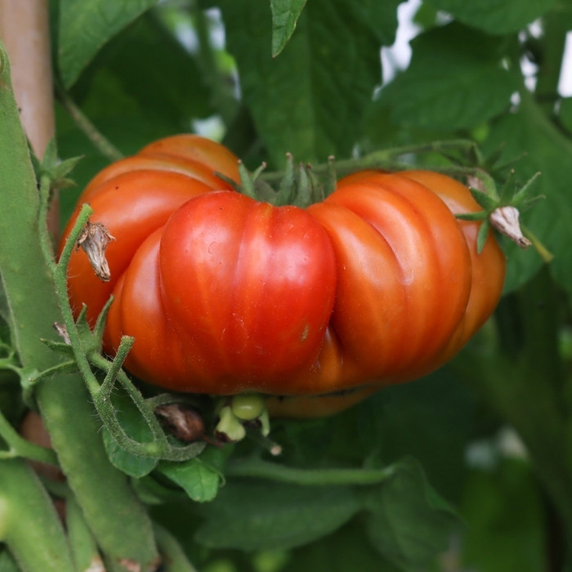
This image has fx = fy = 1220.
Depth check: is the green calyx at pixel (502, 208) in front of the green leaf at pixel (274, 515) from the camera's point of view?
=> yes
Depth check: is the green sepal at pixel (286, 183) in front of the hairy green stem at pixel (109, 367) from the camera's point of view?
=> no
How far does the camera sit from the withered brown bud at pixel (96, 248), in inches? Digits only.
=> 11.6
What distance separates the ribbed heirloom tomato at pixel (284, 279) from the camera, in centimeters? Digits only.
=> 29.1
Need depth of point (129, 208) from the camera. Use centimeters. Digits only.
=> 31.3
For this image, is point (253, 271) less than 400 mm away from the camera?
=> yes
